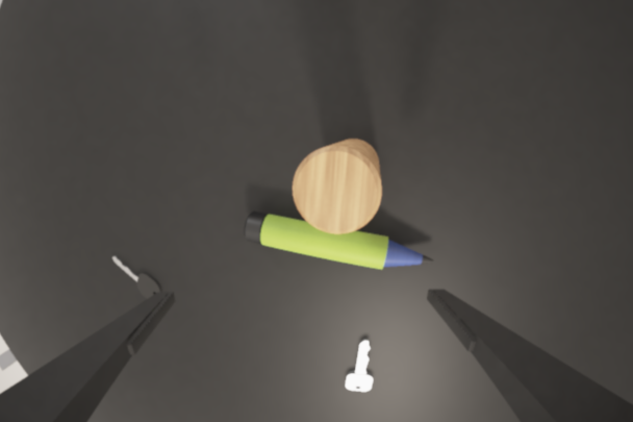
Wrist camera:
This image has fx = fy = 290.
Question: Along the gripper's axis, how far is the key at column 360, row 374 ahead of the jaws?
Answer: 6.2 centimetres.

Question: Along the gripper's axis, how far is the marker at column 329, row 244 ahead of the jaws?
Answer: 4.9 centimetres.

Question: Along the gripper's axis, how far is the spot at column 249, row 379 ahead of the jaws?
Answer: 9.0 centimetres.

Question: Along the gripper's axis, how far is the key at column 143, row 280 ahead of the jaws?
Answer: 10.3 centimetres.

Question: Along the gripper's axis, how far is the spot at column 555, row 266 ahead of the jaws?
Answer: 3.0 centimetres.

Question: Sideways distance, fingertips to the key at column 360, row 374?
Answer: 4.2 centimetres right.

